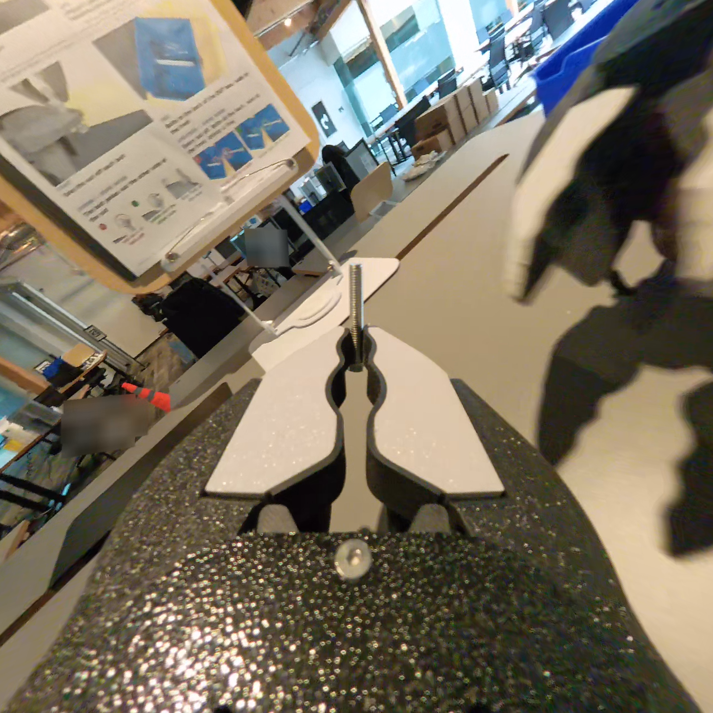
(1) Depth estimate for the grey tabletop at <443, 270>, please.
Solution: Roughly 0.32 m.
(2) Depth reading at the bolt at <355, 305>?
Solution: Roughly 0.12 m.
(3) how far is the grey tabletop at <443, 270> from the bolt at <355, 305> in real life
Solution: Roughly 0.24 m.
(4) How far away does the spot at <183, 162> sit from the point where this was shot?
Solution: Roughly 0.35 m.
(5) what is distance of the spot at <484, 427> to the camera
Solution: Roughly 0.08 m.
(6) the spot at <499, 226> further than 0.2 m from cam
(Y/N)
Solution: Y.
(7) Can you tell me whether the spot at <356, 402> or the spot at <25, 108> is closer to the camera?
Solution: The spot at <356, 402>.
